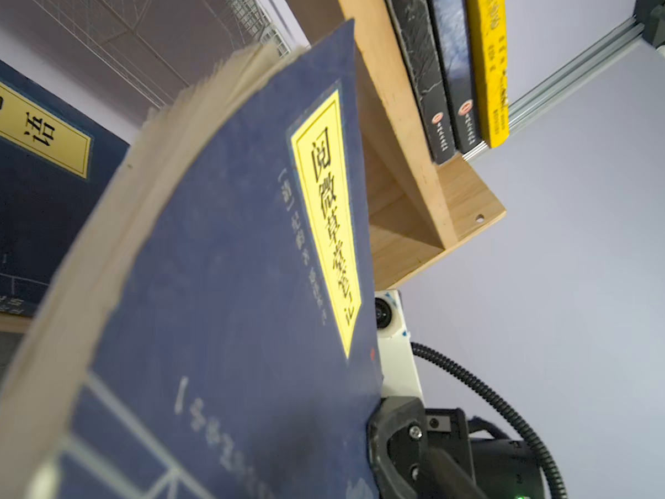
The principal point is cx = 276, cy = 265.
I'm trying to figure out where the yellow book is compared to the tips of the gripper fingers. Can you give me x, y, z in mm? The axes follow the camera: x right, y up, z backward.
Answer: (87, 139, -65)
